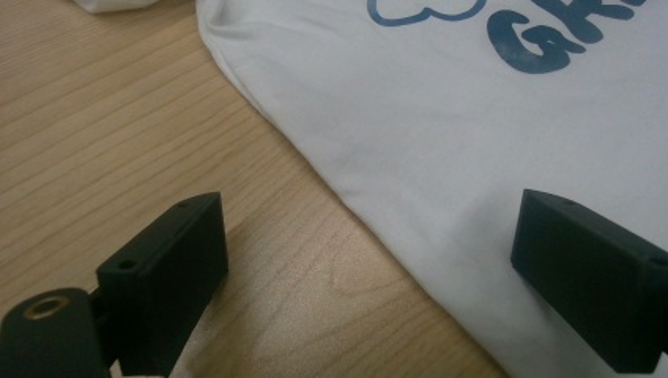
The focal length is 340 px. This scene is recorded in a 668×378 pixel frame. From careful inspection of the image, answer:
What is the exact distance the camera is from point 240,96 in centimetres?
13.1

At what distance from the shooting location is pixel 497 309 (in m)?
0.096

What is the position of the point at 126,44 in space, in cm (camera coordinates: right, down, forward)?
(-8.8, -6.1, 14.4)

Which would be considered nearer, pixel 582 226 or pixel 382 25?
pixel 582 226

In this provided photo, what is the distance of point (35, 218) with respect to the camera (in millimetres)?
108

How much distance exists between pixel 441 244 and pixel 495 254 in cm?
1.6

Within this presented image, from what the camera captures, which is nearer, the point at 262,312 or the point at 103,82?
the point at 262,312

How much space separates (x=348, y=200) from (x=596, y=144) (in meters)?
0.092

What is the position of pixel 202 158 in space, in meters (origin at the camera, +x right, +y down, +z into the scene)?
(-0.046, -0.011, 0.118)

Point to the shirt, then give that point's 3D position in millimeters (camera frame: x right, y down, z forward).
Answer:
[441,118], at (40, -26, 126)

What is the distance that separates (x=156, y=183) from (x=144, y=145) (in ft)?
0.057

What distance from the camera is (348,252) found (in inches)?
4.08

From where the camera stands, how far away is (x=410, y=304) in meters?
0.097

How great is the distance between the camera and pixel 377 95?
0.430ft

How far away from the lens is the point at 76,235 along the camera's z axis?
106 millimetres

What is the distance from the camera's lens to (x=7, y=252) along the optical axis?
0.103 meters

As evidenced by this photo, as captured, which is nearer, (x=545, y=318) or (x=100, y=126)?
(x=545, y=318)

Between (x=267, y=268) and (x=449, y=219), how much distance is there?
0.192 feet
